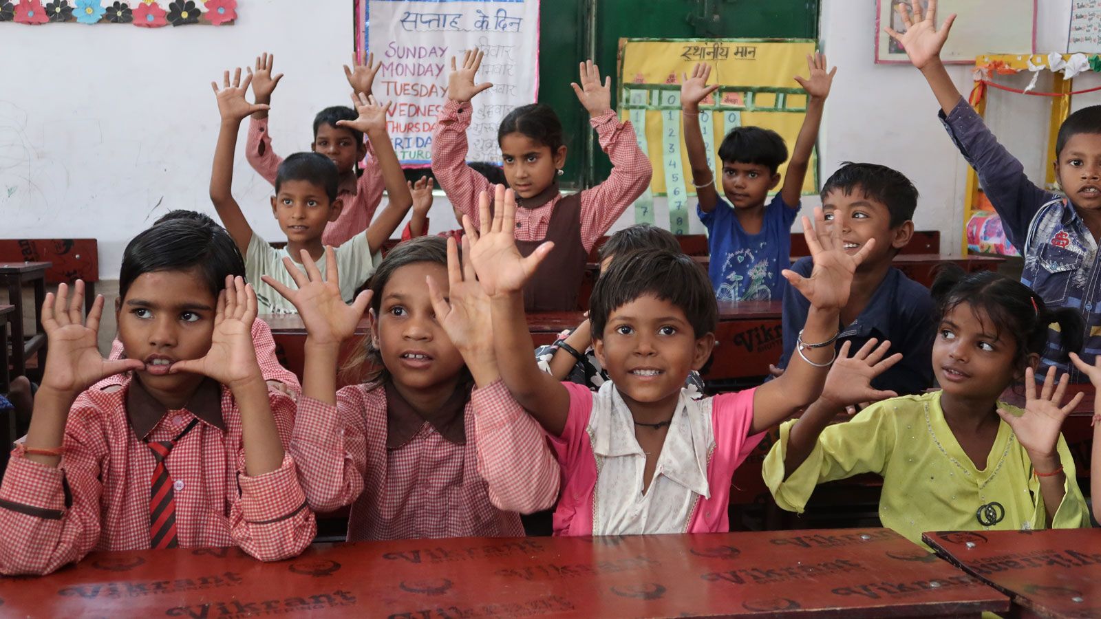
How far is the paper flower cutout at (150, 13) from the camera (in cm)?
515.6
